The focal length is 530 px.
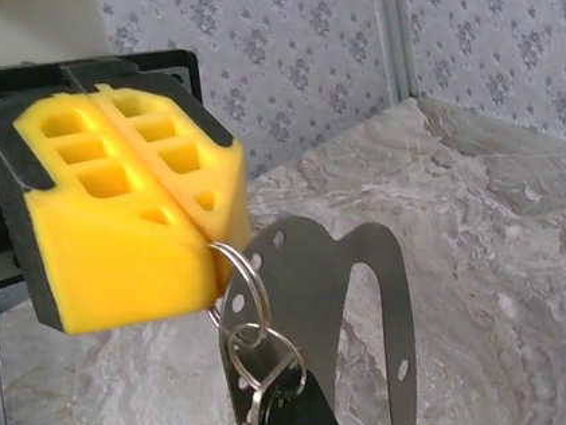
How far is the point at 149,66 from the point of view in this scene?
0.594ft

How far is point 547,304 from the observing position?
45.5cm

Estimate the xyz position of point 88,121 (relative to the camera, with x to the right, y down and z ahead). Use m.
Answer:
(-0.046, -0.021, 0.130)

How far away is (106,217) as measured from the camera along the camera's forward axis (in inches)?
4.15

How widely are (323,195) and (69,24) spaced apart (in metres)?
0.57

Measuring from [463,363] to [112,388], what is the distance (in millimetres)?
342

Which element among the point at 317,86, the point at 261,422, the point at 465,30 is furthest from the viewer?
the point at 317,86

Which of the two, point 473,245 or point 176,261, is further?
point 473,245

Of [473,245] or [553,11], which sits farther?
[553,11]

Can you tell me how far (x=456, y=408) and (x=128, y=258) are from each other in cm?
36.7

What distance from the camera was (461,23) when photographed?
0.77 metres

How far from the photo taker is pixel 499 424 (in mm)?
376

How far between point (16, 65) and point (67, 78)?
0.61 inches

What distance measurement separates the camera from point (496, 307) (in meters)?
0.47

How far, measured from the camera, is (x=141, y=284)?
10.8 centimetres

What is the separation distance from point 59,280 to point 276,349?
0.155ft

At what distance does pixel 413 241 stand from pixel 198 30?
41.5 cm

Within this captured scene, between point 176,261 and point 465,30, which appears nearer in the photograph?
point 176,261

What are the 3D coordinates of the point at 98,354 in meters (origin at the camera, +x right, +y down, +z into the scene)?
(-0.200, 0.155, 0.573)

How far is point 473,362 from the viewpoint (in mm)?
428

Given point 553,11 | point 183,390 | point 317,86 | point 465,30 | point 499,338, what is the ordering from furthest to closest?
point 317,86 → point 465,30 → point 553,11 → point 183,390 → point 499,338

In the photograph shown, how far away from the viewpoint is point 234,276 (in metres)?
0.11

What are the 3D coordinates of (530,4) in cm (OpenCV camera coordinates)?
(30.8, -25.8, 65.3)
